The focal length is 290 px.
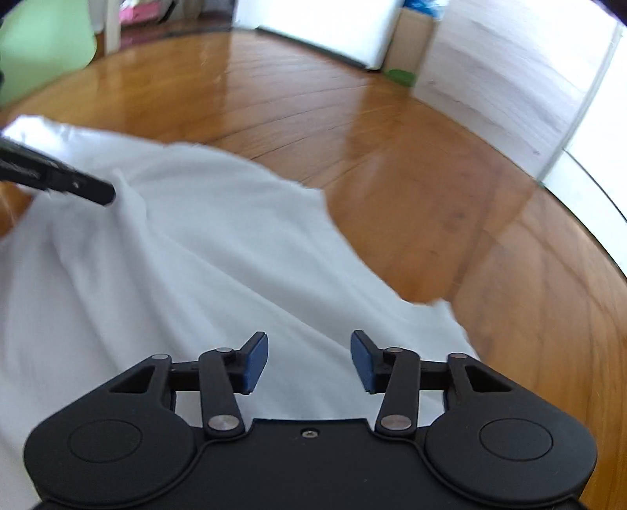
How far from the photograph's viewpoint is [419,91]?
2.456ft

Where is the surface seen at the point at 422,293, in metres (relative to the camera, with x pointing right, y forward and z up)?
(0.112, 0.267, -0.019)

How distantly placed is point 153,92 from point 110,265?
0.428 m

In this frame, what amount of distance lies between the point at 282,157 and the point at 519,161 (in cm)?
77.6

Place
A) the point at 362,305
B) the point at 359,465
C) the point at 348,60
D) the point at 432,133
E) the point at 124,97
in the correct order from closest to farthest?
the point at 359,465
the point at 362,305
the point at 124,97
the point at 432,133
the point at 348,60

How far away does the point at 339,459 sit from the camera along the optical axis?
4.8 centimetres

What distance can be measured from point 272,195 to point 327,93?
402 millimetres

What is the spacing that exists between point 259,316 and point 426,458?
0.527ft

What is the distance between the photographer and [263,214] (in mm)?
258

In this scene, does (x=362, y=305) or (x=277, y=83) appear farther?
(x=277, y=83)

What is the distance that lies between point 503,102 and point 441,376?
36.84 inches

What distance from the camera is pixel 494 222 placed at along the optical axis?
389mm

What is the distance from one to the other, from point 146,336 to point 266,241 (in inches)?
4.77

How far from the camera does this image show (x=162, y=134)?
1.109 ft

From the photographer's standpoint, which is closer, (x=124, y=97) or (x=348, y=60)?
(x=124, y=97)

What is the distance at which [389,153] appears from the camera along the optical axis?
42.6 cm

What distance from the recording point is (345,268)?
0.246 meters

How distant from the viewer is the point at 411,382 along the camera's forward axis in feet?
0.241

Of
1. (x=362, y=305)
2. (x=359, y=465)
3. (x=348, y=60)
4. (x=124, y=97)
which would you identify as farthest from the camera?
(x=348, y=60)

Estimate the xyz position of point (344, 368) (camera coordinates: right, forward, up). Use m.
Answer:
(0.026, 0.186, -0.063)

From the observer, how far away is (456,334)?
22.4cm

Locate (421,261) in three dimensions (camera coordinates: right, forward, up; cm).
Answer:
(12.0, 29.2, 1.2)

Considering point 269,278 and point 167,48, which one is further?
point 167,48
